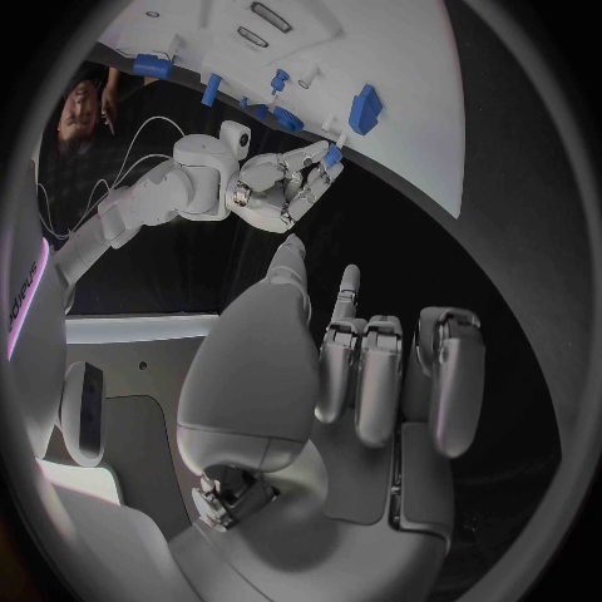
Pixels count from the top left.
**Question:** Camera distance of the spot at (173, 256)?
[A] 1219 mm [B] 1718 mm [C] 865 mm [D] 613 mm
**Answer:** [A] 1219 mm

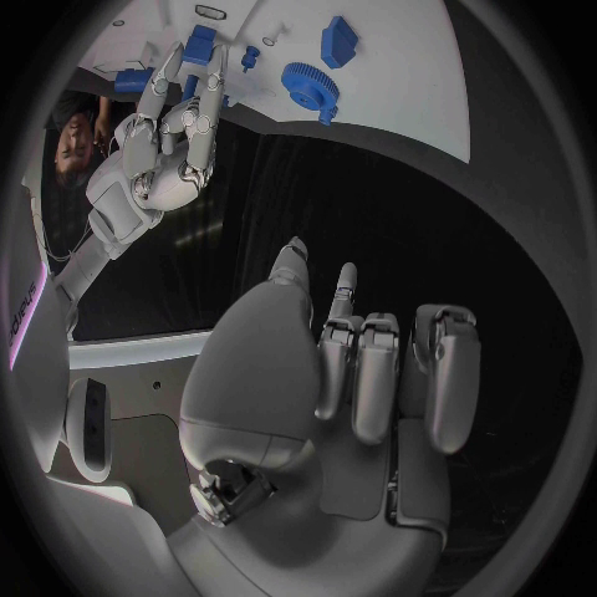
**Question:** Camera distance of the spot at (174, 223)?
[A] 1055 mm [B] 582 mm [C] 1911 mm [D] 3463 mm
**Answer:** [A] 1055 mm

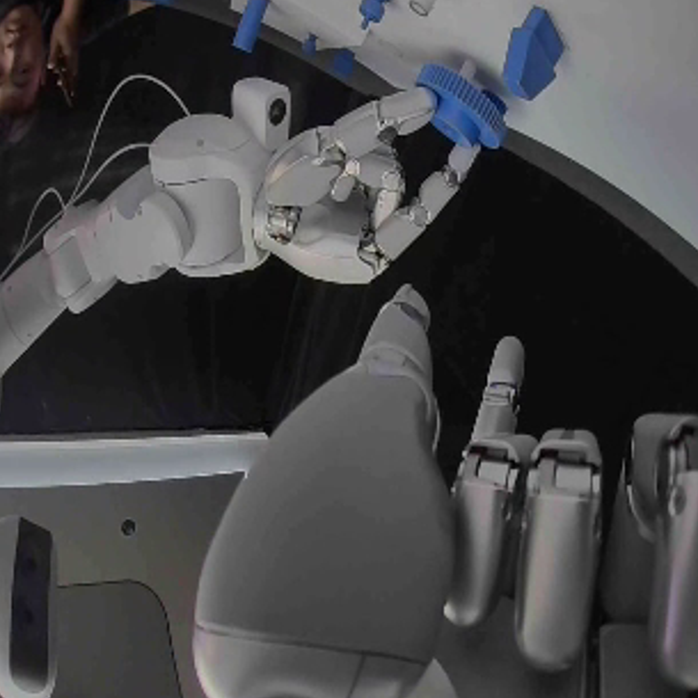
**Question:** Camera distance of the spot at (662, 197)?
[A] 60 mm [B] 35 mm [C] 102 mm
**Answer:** [C] 102 mm

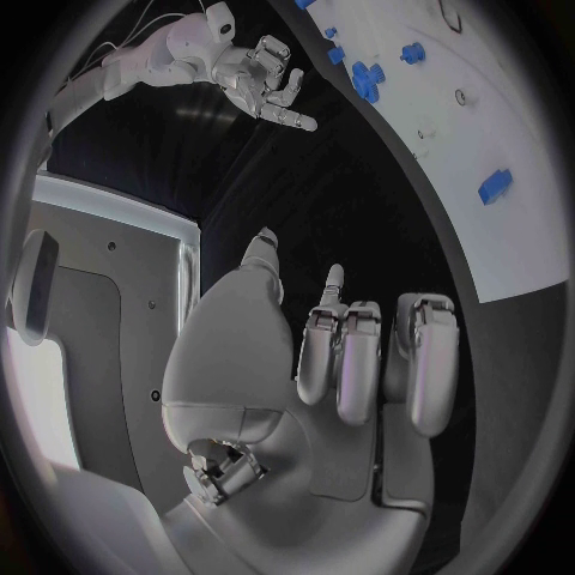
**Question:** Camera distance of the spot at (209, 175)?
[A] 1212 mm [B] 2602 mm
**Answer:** [A] 1212 mm

